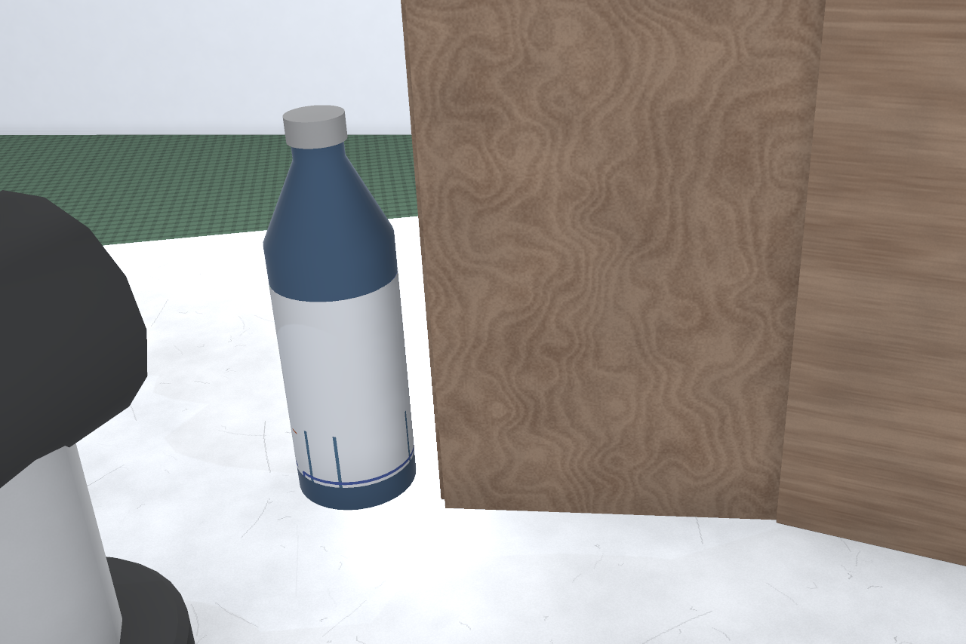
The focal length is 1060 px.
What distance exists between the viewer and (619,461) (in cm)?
55.2

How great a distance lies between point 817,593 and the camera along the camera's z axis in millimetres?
506

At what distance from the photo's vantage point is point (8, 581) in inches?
15.35

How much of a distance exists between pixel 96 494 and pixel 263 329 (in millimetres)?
209

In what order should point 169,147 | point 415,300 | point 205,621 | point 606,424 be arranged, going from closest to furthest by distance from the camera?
point 205,621 < point 606,424 < point 415,300 < point 169,147

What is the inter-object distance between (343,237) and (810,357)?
23.0cm

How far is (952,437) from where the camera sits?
48.8 cm

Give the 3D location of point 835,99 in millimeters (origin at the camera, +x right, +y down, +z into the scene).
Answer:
(148, -94, 446)

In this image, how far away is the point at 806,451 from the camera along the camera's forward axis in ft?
1.720

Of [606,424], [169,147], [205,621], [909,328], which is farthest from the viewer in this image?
[169,147]

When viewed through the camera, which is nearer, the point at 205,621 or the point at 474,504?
the point at 205,621

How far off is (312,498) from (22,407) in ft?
0.808

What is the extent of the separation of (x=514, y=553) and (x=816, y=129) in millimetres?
253

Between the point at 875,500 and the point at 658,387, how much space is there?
118mm

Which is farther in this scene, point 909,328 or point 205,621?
point 205,621

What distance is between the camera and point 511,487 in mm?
568

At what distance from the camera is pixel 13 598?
394 mm

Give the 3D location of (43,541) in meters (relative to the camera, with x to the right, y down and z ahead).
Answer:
(-0.164, 0.082, 0.395)

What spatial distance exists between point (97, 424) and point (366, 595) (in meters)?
0.168

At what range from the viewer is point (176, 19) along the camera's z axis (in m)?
3.487

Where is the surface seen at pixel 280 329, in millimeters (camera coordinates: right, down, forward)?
(-104, 4, 547)

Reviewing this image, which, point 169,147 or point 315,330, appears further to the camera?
point 169,147

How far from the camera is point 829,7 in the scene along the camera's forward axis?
431 millimetres
